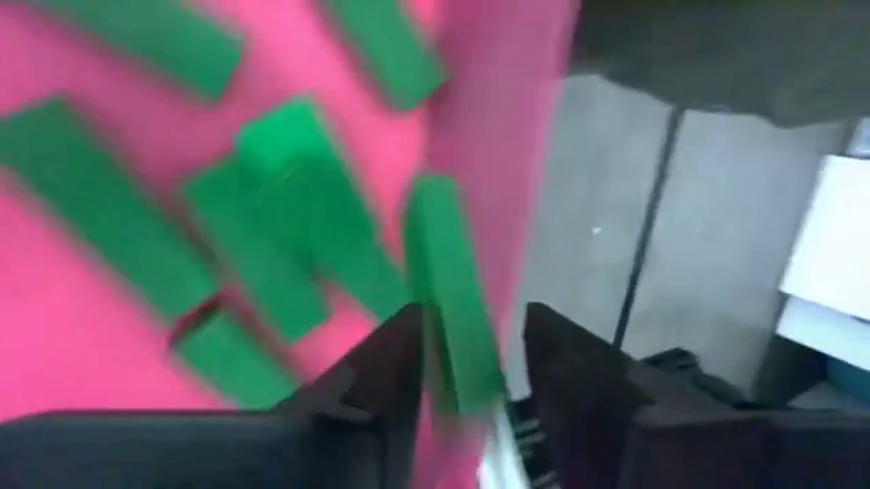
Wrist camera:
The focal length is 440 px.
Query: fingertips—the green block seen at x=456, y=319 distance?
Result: It's 0.008 m.
